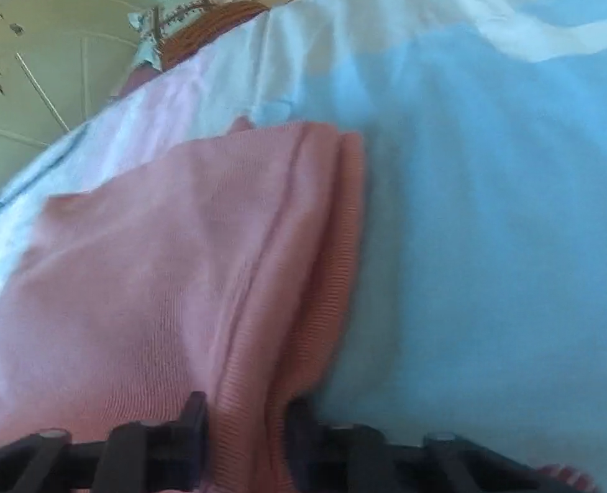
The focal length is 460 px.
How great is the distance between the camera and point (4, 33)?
1.28 metres

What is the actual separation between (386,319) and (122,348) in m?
0.10

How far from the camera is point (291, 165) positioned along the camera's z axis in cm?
19.1

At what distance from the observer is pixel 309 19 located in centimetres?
32.7

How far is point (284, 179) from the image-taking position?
7.34 inches

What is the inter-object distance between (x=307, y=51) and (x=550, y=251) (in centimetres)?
22.3

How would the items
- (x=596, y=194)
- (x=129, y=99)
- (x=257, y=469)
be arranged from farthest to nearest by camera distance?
(x=129, y=99) → (x=596, y=194) → (x=257, y=469)

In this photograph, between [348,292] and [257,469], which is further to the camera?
[348,292]

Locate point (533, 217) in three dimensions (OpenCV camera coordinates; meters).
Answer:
(0.081, -0.012, 0.148)

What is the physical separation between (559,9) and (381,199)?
15.0 centimetres

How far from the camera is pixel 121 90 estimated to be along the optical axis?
1557mm

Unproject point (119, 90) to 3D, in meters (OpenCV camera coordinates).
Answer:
(-0.681, -0.615, 1.603)

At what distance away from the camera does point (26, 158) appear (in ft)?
4.22

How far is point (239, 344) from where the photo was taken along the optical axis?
0.13m

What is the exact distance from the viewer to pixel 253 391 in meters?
0.12

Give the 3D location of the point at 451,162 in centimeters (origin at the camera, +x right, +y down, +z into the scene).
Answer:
(6.1, -3.5, 18.1)

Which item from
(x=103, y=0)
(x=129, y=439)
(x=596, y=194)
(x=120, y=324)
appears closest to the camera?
(x=129, y=439)

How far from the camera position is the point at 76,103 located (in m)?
1.52

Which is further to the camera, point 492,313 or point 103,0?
point 103,0

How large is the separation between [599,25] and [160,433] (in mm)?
247

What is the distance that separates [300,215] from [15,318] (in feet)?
0.53

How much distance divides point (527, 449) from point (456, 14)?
0.753 ft

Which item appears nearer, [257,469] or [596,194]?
[257,469]
